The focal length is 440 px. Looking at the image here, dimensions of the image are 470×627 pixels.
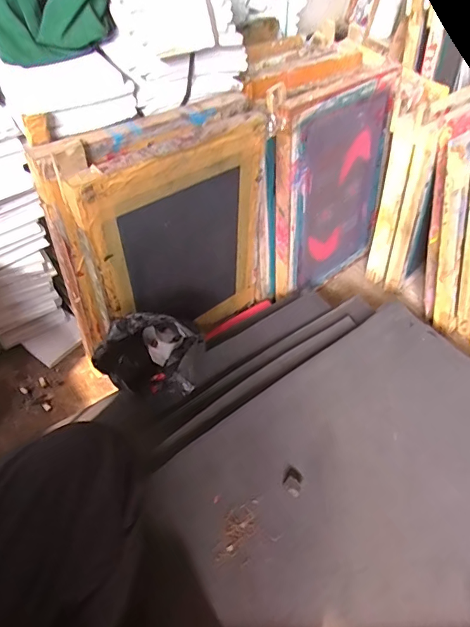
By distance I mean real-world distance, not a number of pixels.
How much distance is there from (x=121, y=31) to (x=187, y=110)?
135mm

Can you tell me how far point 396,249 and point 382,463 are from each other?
21.40 inches

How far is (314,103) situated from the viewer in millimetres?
790

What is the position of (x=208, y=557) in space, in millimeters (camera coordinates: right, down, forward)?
(-34, 320, 583)

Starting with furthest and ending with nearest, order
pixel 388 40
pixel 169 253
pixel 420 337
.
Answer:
pixel 388 40 → pixel 420 337 → pixel 169 253

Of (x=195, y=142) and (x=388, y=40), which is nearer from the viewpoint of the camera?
(x=195, y=142)

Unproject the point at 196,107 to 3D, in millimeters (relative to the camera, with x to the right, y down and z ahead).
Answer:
(-61, -328, 707)

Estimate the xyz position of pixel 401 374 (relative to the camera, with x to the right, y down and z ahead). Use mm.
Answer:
(303, 111, 809)

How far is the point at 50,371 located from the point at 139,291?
287mm

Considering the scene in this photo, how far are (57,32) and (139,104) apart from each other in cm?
13.1

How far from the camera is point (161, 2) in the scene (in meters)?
0.59

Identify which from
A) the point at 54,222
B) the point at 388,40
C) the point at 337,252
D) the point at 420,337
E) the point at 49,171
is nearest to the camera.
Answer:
the point at 49,171

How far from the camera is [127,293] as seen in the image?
0.74m

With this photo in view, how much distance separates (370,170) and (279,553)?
814mm

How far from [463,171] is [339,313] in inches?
13.97

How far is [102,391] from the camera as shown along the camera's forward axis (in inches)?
34.38

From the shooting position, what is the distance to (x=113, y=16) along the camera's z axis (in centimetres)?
60.6

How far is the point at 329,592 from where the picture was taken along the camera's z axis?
0.57 meters

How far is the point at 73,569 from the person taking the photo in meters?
0.42

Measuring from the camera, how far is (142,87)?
64.7 centimetres

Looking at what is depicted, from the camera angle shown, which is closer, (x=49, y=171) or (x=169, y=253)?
(x=49, y=171)

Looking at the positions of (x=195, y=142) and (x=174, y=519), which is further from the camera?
(x=195, y=142)

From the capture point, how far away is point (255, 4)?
3.375 feet
